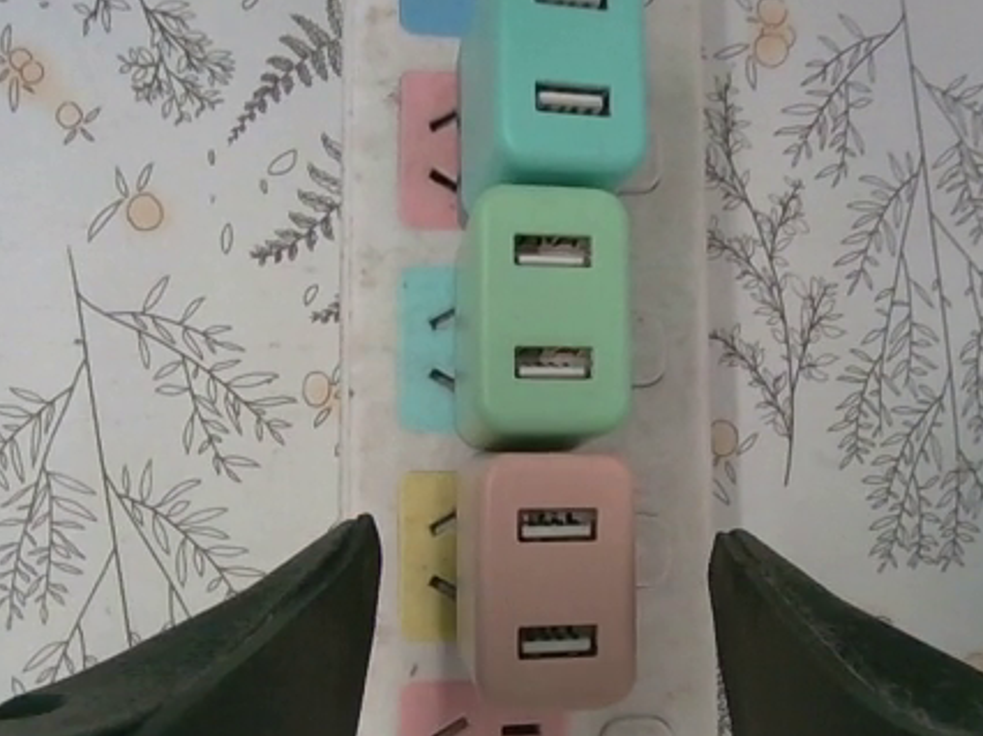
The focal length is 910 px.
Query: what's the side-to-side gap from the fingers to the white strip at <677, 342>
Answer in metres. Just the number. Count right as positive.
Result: 0.028
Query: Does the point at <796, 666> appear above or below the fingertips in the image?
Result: below
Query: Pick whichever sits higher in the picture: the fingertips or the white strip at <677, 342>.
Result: the white strip at <677, 342>
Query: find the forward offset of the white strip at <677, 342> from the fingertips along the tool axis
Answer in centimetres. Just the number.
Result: 5.8
